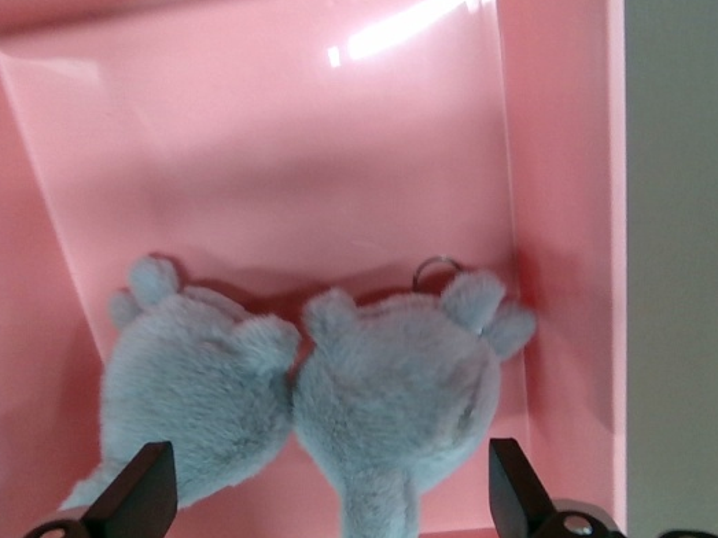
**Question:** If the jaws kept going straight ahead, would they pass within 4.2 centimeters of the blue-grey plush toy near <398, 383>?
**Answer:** yes

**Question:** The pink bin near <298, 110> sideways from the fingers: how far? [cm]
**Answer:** Just about 1.8 centimeters to the left.

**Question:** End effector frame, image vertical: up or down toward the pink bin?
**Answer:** Move up in the image.

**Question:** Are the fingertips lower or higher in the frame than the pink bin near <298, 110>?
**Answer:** The fingertips are lower in the frame.

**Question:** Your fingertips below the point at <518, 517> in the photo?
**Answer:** No.

